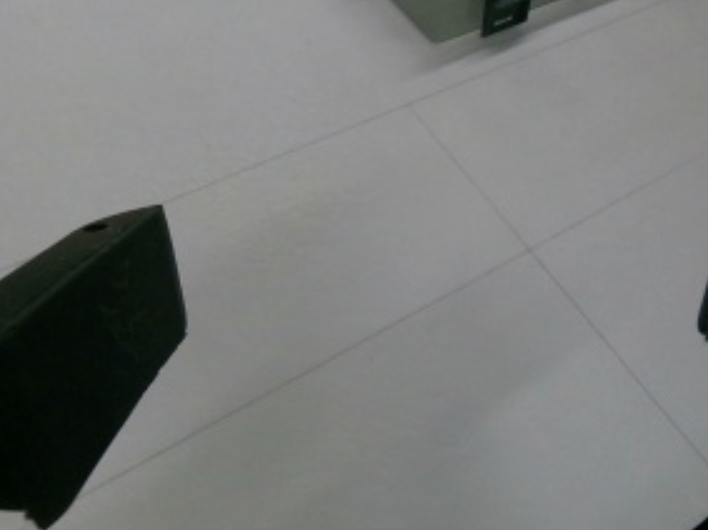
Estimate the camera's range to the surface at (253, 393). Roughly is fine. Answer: Approximately 0.19 meters.
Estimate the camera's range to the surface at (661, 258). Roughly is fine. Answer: Approximately 0.21 meters.
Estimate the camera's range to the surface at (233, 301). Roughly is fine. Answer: Approximately 0.20 meters.
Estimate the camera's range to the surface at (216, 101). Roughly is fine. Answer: Approximately 0.26 meters.
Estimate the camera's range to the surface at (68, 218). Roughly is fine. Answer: Approximately 0.22 meters.
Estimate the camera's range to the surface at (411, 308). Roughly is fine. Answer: Approximately 0.20 meters.
